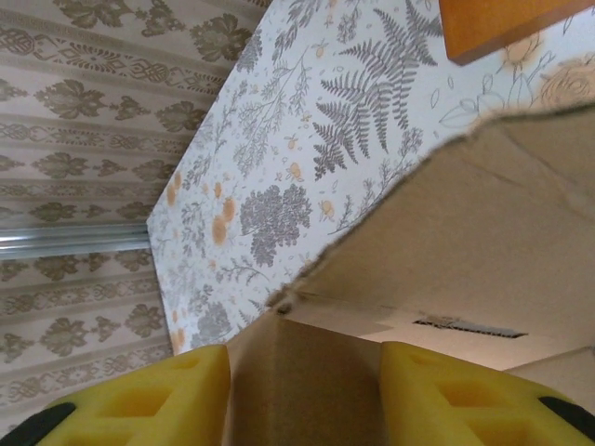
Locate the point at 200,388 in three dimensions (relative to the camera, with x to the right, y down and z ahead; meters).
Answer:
(-0.019, 0.032, 0.069)

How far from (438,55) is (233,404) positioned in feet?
0.801

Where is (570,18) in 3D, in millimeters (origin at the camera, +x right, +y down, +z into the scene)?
(139, -106, 185)

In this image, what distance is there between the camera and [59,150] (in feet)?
1.655

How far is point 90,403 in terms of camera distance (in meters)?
0.064

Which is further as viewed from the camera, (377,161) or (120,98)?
(120,98)

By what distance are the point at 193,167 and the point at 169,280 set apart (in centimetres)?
22.3

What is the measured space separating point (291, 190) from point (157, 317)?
51.9 centimetres

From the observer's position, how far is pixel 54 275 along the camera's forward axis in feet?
2.198

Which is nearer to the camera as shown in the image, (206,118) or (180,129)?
(206,118)

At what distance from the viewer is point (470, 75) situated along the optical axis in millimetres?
226

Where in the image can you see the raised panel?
(483,232)

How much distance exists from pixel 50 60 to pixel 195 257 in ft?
0.999

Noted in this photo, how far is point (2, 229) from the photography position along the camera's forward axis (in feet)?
2.051

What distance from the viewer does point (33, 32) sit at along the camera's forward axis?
35.1cm

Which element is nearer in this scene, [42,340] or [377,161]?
[377,161]

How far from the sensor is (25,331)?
61.0 cm

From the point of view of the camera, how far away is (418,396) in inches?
2.54
